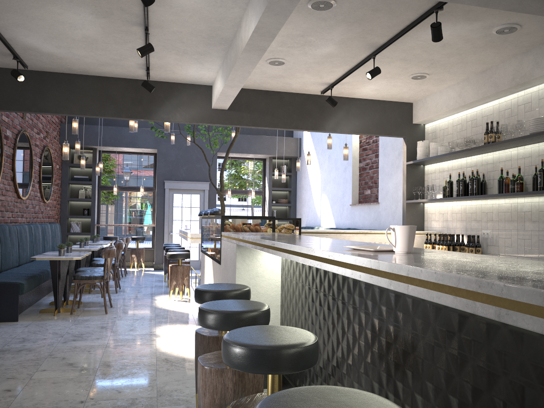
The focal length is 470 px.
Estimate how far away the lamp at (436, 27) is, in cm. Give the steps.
Edges: (435, 10), (439, 42)
True span ≈ 25.7 cm
Span in pixels = sqrt((439 - 435)^2 + (42 - 10)^2) = 32 px
Distance from the camera = focal length * true span / span in pixels = 470 * 25.7 / 32 = 377.5 cm
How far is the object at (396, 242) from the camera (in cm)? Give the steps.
Edges: (346, 246), (413, 246)
True span ≈ 24.8 cm
Span in pixels = 413 - 346 = 67 px
Distance from the camera = focal length * true span / span in pixels = 470 * 24.8 / 67 = 174.0 cm
